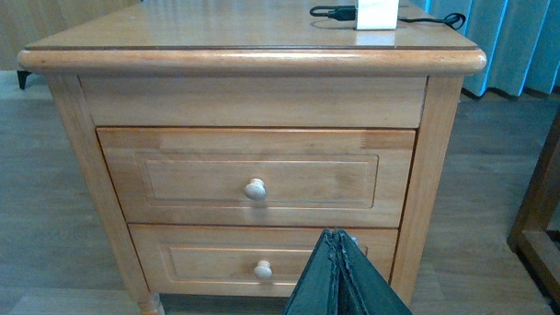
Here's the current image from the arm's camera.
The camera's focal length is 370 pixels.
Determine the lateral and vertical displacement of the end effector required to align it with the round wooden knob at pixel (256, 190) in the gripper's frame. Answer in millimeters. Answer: left 55 mm; down 184 mm
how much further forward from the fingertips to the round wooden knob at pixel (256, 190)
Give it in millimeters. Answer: 283 mm
